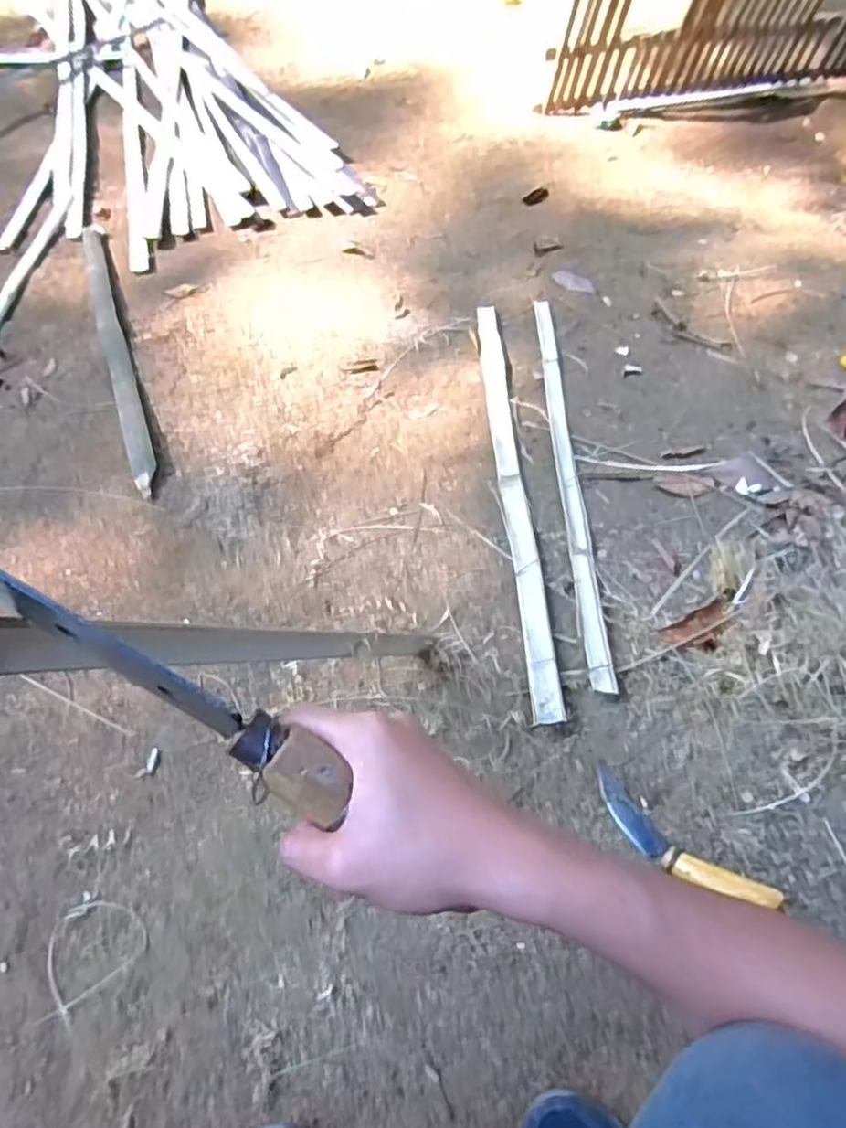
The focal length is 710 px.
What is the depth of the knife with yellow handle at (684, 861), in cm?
74.1
